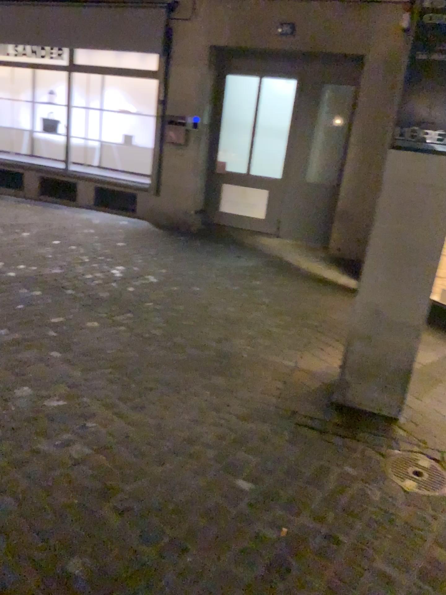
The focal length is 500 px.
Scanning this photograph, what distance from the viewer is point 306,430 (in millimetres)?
2459

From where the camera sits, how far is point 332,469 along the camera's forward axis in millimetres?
2186

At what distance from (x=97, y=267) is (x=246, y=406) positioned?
279 centimetres

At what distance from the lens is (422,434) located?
253 centimetres

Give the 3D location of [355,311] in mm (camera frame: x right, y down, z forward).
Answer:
(695, 107, 2594)

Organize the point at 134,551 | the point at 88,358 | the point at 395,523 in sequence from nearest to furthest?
1. the point at 134,551
2. the point at 395,523
3. the point at 88,358

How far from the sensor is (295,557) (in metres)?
1.71

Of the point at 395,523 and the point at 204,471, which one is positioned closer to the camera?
the point at 395,523

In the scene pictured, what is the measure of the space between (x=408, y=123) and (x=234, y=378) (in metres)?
1.64

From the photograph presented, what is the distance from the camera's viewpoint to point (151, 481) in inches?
79.4

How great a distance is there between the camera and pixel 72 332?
11.2 feet

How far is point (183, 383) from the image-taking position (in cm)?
282

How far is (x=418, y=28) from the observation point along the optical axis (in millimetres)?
2225

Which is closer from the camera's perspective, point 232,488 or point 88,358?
point 232,488

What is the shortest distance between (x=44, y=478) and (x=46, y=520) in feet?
0.75

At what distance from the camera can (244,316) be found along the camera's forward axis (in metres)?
3.98

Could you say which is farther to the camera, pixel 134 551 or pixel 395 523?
pixel 395 523

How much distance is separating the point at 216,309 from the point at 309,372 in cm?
123

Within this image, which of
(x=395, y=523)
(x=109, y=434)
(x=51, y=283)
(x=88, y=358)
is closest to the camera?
(x=395, y=523)

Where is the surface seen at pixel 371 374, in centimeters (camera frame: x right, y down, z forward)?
(80, 44, 265)

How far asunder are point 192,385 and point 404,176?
155 centimetres

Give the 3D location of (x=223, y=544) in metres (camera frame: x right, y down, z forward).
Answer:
(0.00, 0.88, 1.74)

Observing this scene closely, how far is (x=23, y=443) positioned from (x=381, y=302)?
1828mm
